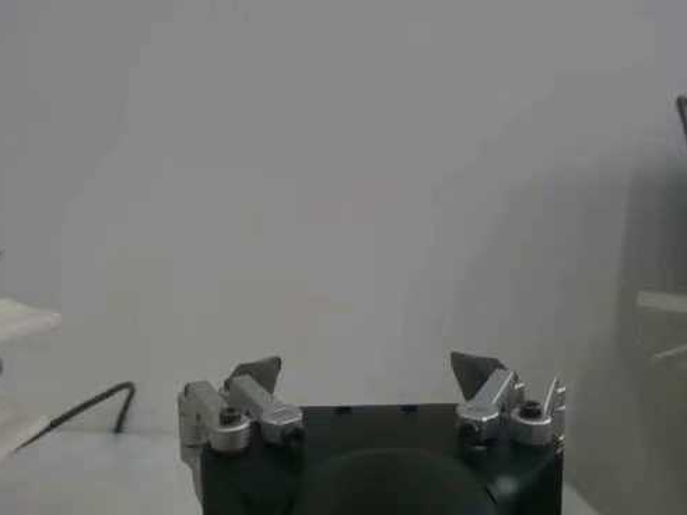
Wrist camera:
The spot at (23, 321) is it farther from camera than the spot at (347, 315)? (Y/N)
N

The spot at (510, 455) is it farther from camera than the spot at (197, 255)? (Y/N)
N

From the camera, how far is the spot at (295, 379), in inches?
23.3 inches

